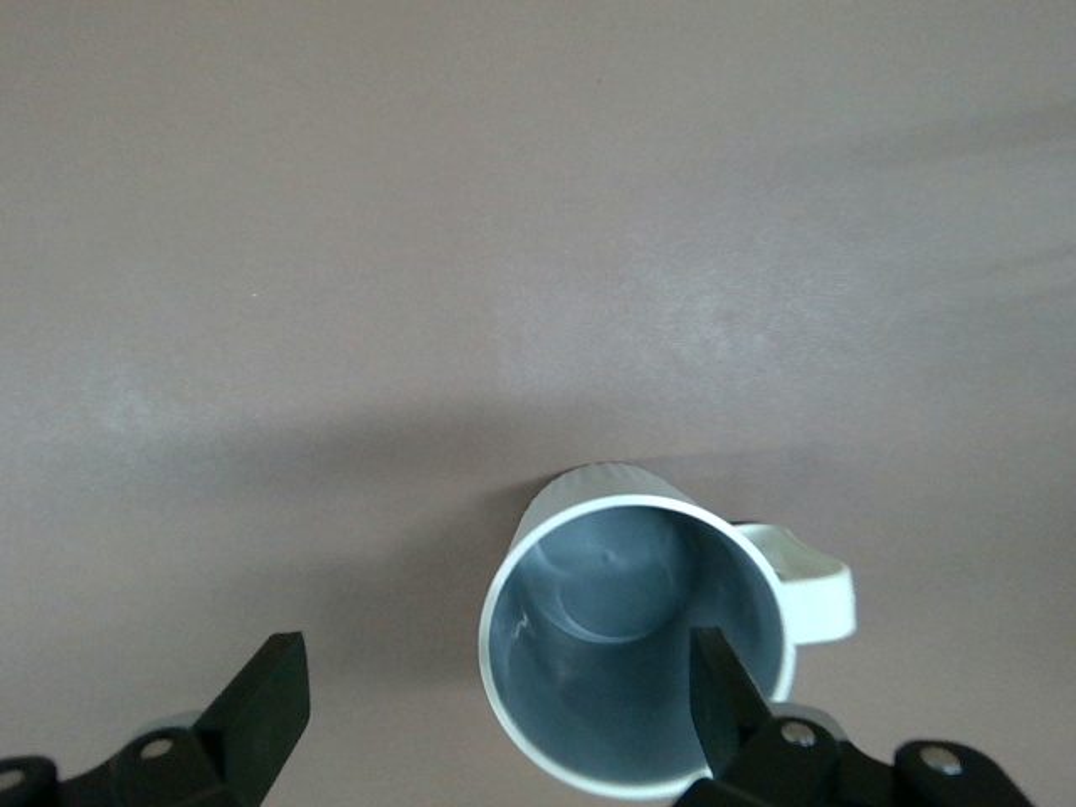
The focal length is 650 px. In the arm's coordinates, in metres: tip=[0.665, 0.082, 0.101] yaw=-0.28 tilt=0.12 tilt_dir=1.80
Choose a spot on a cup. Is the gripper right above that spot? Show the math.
Cup: pixel (617, 564)
Spot straight below the gripper: (505, 624)
Offset right in the picture ≈ 0.036 m
Offset up in the picture ≈ -0.005 m (measured in the arm's xy plane; from this camera angle, the point appears above the landing spot)
Picture right, in the arm's axes = (cos(yaw), sin(yaw)) = (cos(-0.28), sin(-0.28)) = (0.961, -0.276)
Picture up, in the arm's axes = (-sin(yaw), cos(yaw)) = (0.276, 0.961)
Move = offset right * picture right + offset up * picture up = 0.036 * (0.961, -0.276) + (-0.005) * (0.276, 0.961) = (0.033, -0.015) m
Goal = tip + move = (0.665, 0.082) + (0.033, -0.015) = (0.698, 0.067) m
Length of the move = sqrt(0.033^2 + (-0.015)^2) = 0.036 m
Lined up (within 0.02 m)? 0.036 >= 0.02, so no
